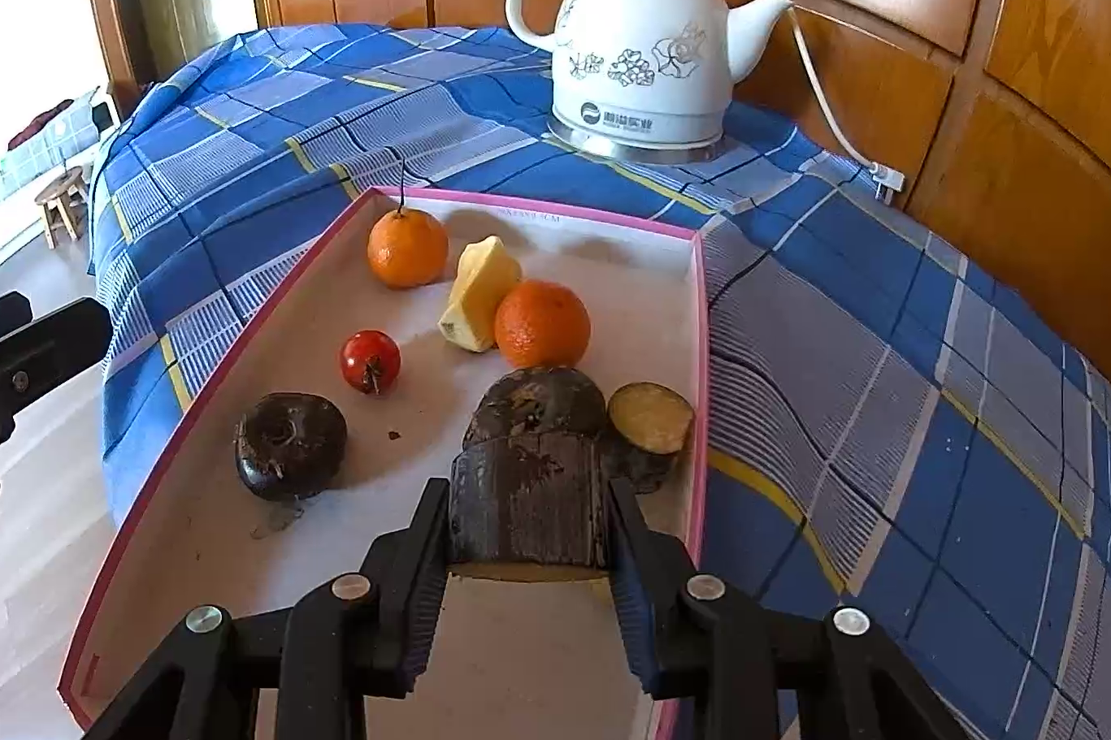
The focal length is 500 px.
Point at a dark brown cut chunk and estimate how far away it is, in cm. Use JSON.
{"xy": [530, 503], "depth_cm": 9.5}
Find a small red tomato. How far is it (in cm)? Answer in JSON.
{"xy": [369, 362], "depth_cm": 19.0}
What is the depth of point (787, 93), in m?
0.402
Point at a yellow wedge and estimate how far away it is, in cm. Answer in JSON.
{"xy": [479, 296], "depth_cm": 20.4}
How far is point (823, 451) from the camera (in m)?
0.195
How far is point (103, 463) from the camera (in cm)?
19.5
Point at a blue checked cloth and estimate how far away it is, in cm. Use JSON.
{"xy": [904, 377], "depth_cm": 22.5}
